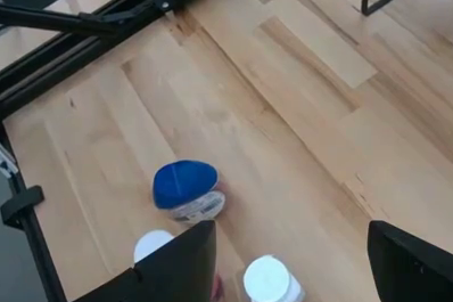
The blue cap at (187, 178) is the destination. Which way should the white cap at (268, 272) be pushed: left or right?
left
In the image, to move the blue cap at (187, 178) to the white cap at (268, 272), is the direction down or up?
down
